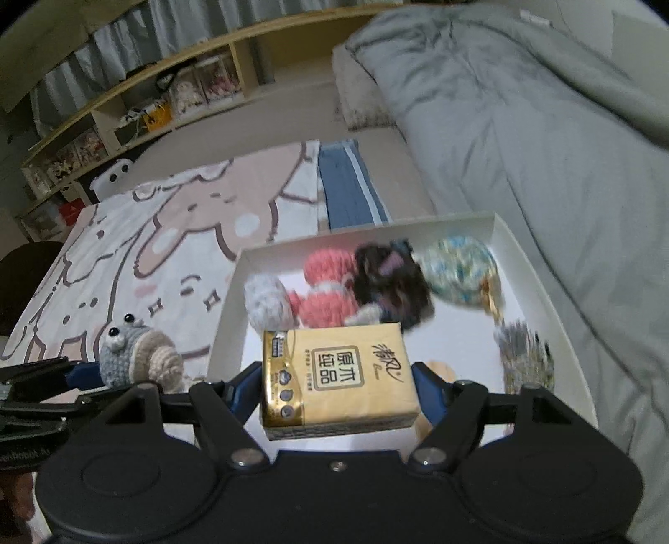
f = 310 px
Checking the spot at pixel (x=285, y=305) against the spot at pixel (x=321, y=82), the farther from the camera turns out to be the spot at pixel (x=321, y=82).
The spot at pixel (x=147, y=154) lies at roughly 90.9 centimetres from the camera.
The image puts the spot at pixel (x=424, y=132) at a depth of 48.5 centimetres.
